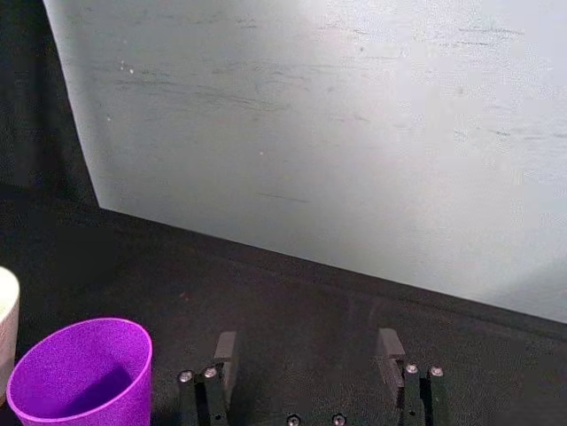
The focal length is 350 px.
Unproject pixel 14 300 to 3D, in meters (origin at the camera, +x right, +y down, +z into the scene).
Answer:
(-0.174, 0.056, 0.225)

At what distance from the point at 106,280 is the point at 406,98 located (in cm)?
53.6

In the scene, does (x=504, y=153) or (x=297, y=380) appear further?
(x=504, y=153)

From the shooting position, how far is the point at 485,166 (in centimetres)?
59.3

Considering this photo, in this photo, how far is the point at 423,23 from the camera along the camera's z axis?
0.551 meters

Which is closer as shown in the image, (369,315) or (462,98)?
(369,315)

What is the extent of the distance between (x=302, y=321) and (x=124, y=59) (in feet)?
2.390

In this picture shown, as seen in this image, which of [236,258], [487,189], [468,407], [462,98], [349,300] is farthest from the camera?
[487,189]

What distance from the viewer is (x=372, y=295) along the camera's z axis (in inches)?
14.79

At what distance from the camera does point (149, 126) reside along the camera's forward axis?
0.813 metres

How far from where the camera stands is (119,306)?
34.0cm

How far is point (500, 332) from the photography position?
0.334 meters

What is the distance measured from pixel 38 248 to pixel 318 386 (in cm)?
37.8

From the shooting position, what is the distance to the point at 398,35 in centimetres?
56.9

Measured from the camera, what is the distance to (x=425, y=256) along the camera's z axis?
0.693 metres

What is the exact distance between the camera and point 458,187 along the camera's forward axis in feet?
2.041

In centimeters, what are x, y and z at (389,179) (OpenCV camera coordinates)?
(20.2, -6.4, 66.2)

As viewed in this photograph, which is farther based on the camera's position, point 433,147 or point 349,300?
point 433,147

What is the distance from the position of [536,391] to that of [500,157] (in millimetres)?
415

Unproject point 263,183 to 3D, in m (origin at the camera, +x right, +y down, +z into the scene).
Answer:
(-0.042, -0.066, 0.761)

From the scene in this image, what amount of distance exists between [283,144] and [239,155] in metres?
0.108

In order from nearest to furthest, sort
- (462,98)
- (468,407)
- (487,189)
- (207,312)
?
(468,407) < (207,312) < (462,98) < (487,189)

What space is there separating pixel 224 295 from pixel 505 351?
270 millimetres
